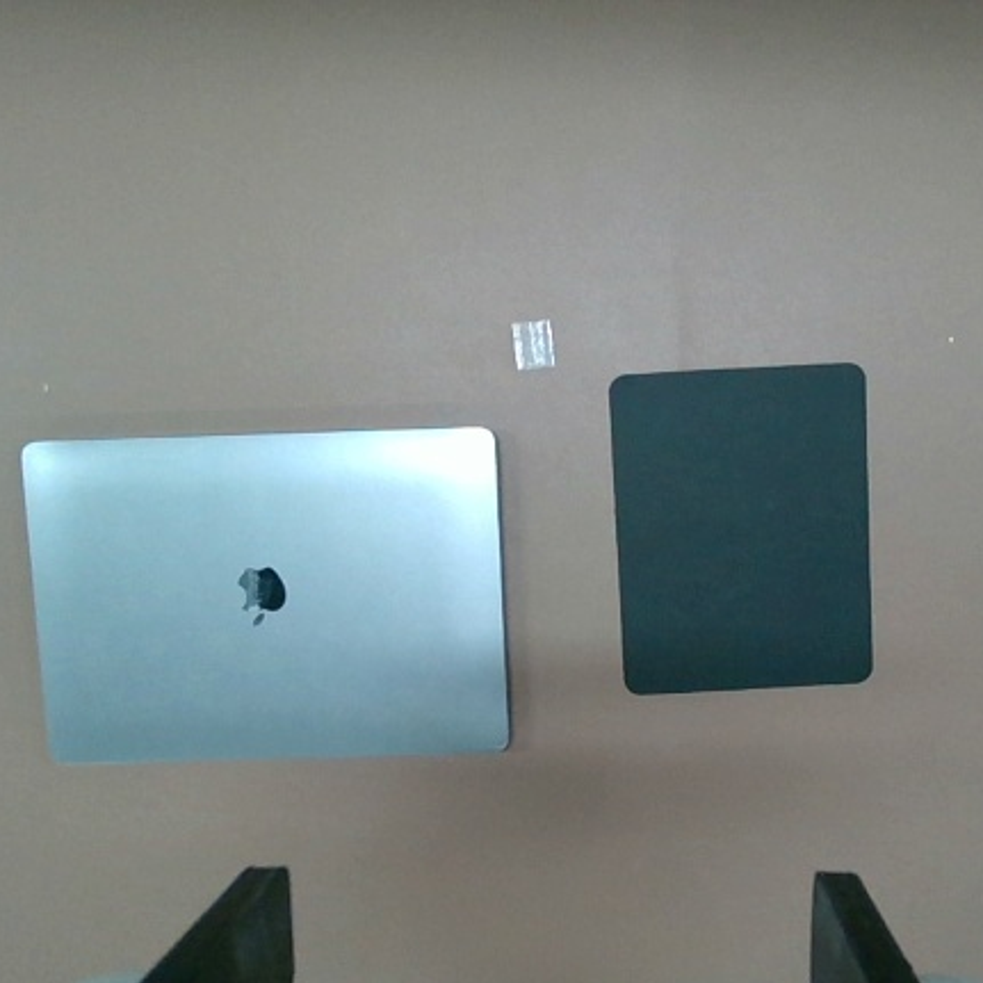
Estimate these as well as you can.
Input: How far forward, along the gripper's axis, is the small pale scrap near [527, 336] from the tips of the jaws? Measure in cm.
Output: 40.4 cm
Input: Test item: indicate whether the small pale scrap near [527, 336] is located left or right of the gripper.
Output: left
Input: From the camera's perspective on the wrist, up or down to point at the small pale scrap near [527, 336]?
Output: up
